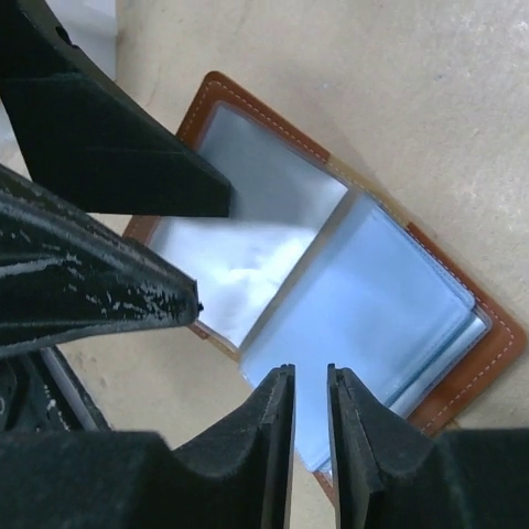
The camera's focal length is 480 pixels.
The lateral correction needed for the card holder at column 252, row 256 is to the left.
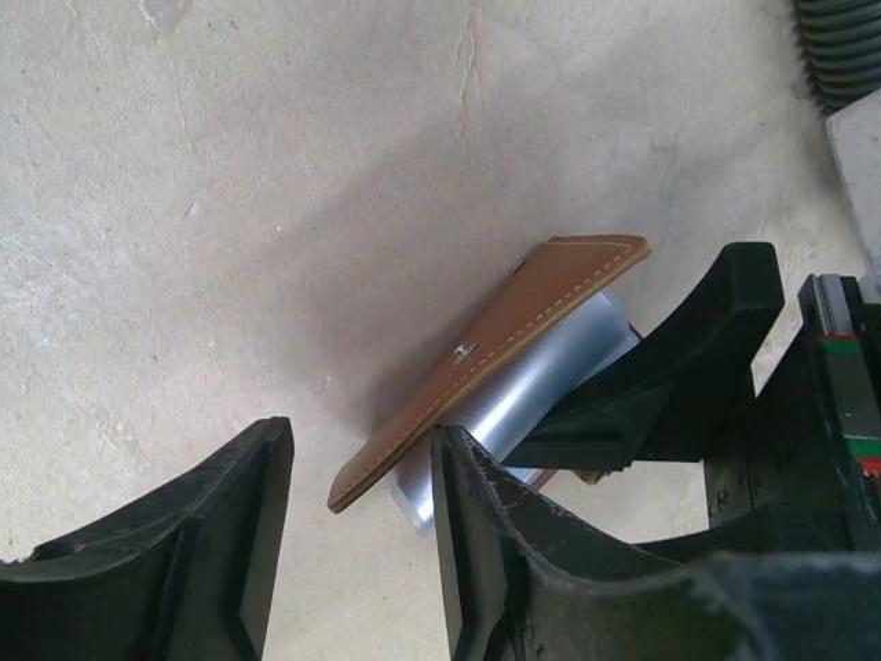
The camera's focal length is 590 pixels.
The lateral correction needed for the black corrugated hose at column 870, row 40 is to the right.
